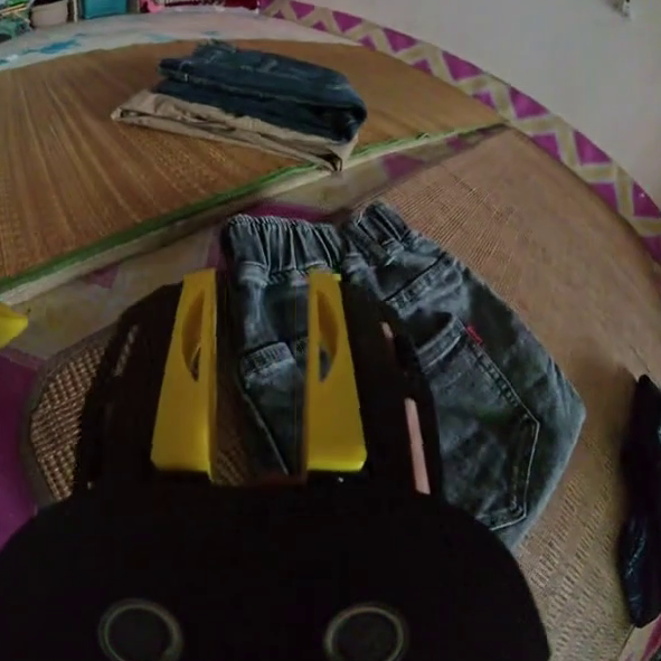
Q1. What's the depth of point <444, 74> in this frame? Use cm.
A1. 151

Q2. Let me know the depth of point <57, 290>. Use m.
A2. 0.30

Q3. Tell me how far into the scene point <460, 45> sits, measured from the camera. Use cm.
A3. 136

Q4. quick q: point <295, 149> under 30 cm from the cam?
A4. No

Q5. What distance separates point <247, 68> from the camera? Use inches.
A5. 21

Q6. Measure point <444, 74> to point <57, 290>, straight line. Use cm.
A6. 223

